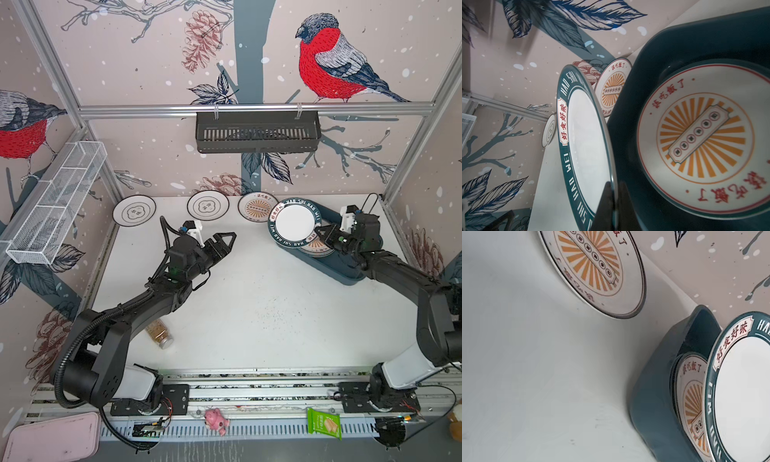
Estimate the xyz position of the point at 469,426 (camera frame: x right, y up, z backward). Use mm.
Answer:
(-99, -54, -248)

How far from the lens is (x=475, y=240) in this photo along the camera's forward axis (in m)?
0.30

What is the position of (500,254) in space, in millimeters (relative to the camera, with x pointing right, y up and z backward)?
(-98, 78, -318)

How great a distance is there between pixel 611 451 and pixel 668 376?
97 mm

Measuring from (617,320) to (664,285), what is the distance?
178 millimetres

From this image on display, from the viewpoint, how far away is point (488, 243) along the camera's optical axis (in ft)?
1.03

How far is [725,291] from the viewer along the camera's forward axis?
0.64 meters

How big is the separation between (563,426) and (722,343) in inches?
6.55

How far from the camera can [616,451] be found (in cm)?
34.0

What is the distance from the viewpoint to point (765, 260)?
554 millimetres

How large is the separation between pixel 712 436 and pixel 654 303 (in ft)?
0.94

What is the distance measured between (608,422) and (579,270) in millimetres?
168

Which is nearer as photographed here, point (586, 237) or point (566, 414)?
point (566, 414)

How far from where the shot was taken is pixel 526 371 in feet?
0.97

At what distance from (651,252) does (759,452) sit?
37.4 cm

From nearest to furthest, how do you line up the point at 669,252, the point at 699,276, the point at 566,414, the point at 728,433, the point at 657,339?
the point at 728,433
the point at 566,414
the point at 657,339
the point at 669,252
the point at 699,276

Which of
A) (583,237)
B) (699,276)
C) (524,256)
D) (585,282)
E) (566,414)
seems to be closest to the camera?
(566,414)

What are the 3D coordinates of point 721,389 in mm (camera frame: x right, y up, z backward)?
(102, -38, -275)

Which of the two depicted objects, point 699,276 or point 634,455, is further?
point 699,276

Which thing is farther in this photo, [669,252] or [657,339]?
[669,252]

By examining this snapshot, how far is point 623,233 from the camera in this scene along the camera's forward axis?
1.540ft

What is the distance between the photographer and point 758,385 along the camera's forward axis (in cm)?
31.3

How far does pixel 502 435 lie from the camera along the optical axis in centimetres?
26.2
